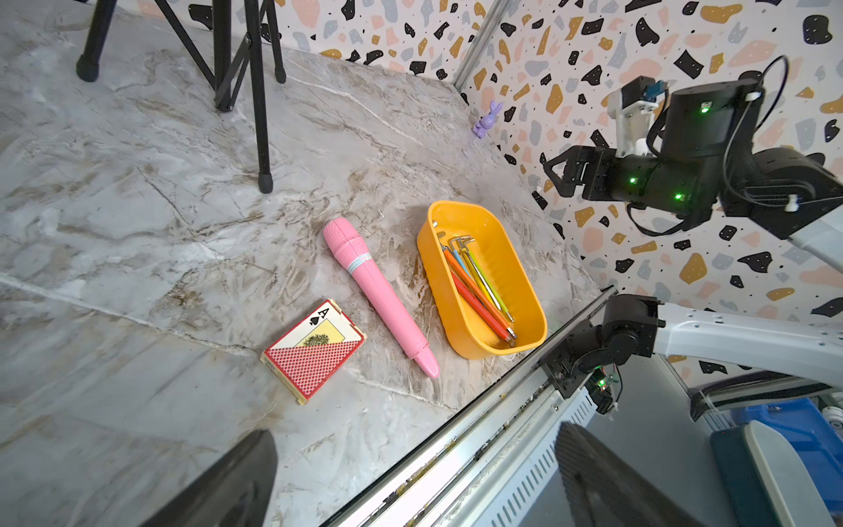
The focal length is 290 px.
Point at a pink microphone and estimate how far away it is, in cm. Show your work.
Pixel: (347, 244)
Endpoints: (331, 221), (435, 377)
Span in the image = sqrt((435 - 331)^2 + (377 - 221)^2) = 187 px
True span ≈ 22.6 cm
Depth = focal length * true span / span in the image = 290 * 22.6 / 187 = 35.0 cm
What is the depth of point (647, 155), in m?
0.399
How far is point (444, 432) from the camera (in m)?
0.365
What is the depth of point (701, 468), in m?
0.580
